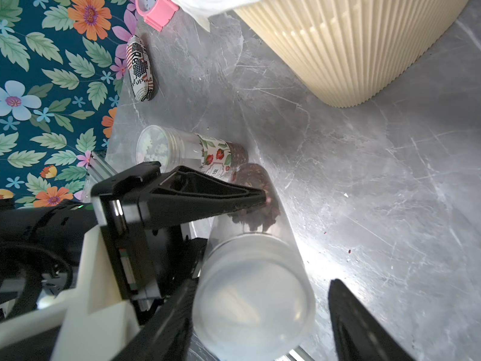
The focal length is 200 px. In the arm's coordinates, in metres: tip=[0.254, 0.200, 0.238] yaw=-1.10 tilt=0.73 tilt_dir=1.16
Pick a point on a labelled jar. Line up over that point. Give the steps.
Labelled jar: pixel (204, 152)
Where the gripper would land: (335, 224)
Error right in the picture: about -0.145 m
Error up in the picture: about 0.093 m
Picture right, in the arm's axes = (cos(yaw), sin(yaw)) = (cos(-1.10), sin(-1.10)) = (0.454, -0.891)
Picture up, in the arm's axes = (-sin(yaw), cos(yaw)) = (0.891, 0.454)
Move = error right * picture right + error up * picture up = -0.145 * (0.454, -0.891) + 0.093 * (0.891, 0.454) = (0.017, 0.171) m
Goal = tip + move = (0.254, 0.200) + (0.017, 0.171) = (0.271, 0.371) m
Length of the move = sqrt(0.017^2 + 0.171^2) = 0.172 m
Lined up already (within 0.02 m)? 0.172 >= 0.02, so no
